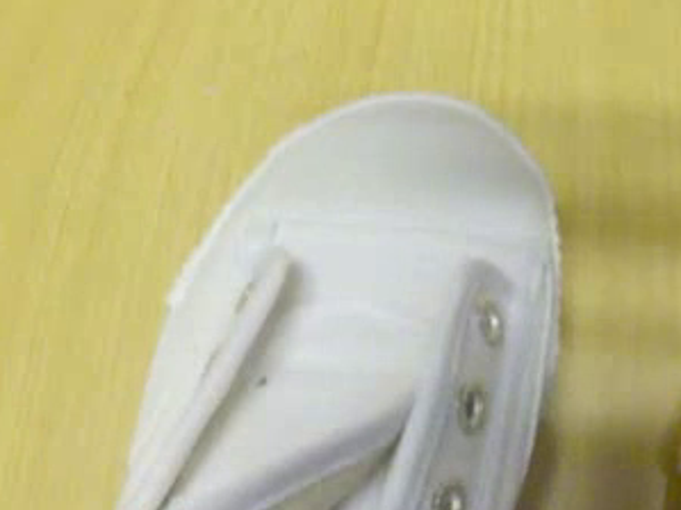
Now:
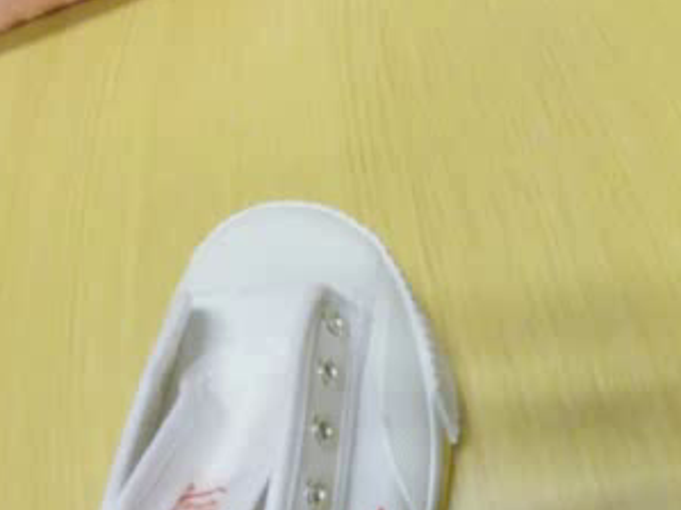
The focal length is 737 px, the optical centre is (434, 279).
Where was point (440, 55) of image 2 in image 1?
out of view
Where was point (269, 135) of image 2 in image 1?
out of view
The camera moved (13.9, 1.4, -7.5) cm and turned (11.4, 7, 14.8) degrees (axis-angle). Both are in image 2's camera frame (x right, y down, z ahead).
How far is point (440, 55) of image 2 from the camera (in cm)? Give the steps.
Same point in image 1: out of view, so can't triangulate
Depth: about 32.8 cm
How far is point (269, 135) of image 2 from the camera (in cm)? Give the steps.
Same point in image 1: out of view, so can't triangulate
Depth: about 30.9 cm
